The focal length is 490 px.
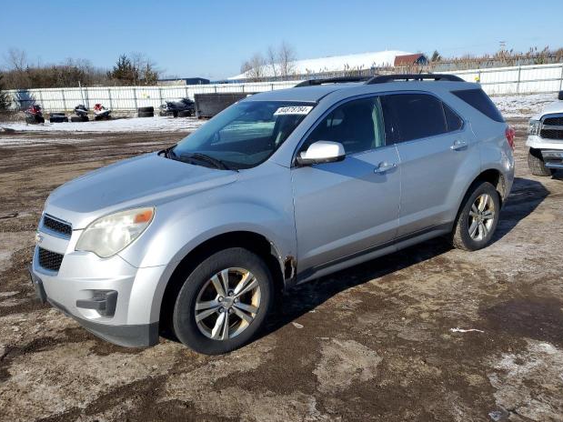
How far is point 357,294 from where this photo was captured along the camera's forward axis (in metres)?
4.33

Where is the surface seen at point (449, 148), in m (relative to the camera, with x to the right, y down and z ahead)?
(1.62, -0.60, 4.68)

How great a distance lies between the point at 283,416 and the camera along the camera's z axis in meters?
2.71

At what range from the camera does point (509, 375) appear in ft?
10.0

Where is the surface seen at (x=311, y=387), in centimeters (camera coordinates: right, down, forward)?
(18, 108, 297)

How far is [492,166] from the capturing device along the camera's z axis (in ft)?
16.8

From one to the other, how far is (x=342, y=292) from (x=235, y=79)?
255ft

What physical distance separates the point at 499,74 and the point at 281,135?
36227mm

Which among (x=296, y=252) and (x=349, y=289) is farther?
(x=349, y=289)

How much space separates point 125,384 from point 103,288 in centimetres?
64

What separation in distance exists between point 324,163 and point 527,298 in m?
2.12

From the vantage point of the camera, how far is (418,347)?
3.40m

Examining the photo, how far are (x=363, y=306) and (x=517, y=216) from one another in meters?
3.73

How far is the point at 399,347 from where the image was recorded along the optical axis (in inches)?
134

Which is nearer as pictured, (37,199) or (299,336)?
(299,336)

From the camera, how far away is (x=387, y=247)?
433cm

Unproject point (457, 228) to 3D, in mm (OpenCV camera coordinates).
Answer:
(1829, 185, 5065)

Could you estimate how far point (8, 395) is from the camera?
296cm

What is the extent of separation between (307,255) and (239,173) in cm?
82

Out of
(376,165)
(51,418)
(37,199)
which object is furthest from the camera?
(37,199)

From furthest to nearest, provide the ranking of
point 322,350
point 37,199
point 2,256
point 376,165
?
point 37,199
point 2,256
point 376,165
point 322,350

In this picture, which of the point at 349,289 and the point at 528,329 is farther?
the point at 349,289

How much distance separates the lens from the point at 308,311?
13.2 feet
